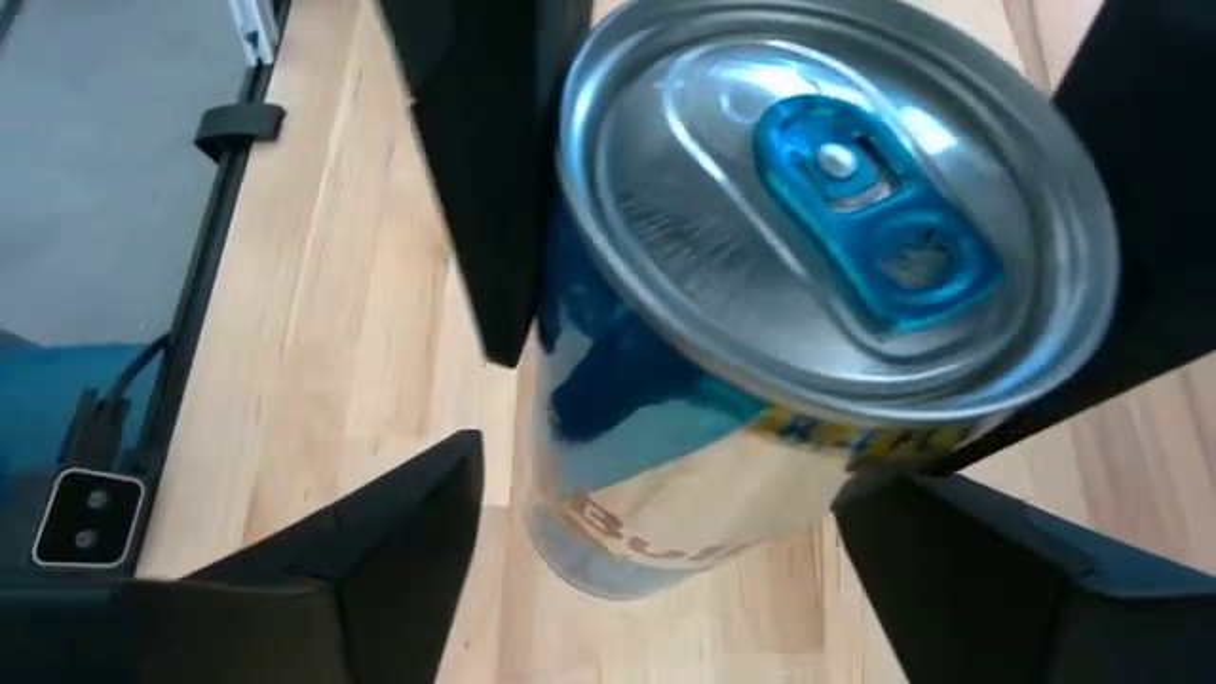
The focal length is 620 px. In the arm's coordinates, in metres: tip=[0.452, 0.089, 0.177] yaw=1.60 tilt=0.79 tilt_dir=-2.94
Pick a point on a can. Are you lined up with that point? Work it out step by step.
Can: at (757, 255)
Spot straight below the gripper: (661, 449)
Offset right in the image ~ 0.013 m
Offset up in the image ~ 0.002 m
Image right, in the arm's axes = (cos(yaw), sin(yaw)) = (cos(1.60), sin(1.60)) = (-0.029, 1.000)
Image up, in the arm's axes = (-sin(yaw), cos(yaw)) = (-1.000, -0.029)
Move = offset right * image right + offset up * image up = 0.013 * (-0.029, 1.000) + 0.002 * (-1.000, -0.029) = (-0.002, 0.013) m
Goal = tip + move = (0.452, 0.089) + (-0.002, 0.013) = (0.450, 0.102) m
Distance to move = sqrt((-0.002)**2 + 0.013**2) = 0.013 m
Lined up (within 0.02 m)? 0.013 < 0.02, so yes
